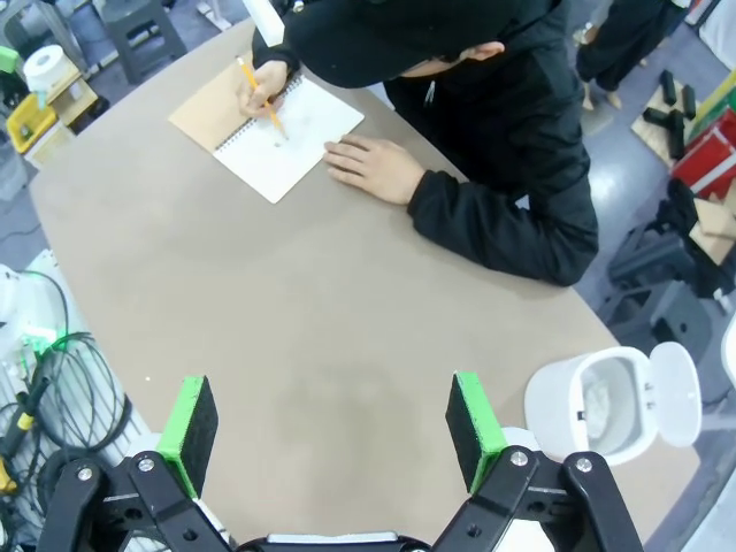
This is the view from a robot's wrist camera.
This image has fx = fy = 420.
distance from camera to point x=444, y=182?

554 millimeters

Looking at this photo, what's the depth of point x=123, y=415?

635 millimeters

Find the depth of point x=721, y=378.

1431 millimeters

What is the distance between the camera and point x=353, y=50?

375 millimeters

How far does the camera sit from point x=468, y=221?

544 millimeters

